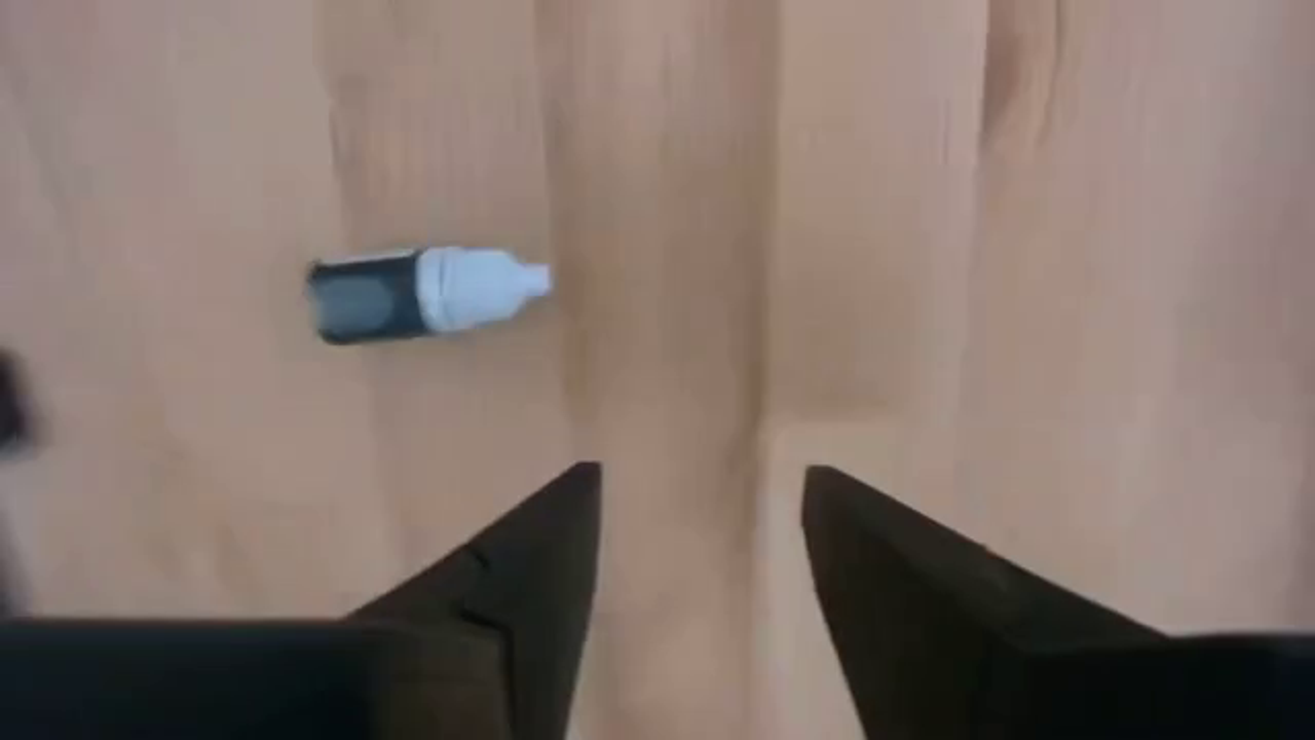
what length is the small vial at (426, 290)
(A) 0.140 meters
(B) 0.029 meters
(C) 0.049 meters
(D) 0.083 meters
(C) 0.049 meters
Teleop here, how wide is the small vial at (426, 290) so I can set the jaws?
0.017 meters.
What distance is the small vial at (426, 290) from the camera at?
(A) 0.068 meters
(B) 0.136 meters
(B) 0.136 meters
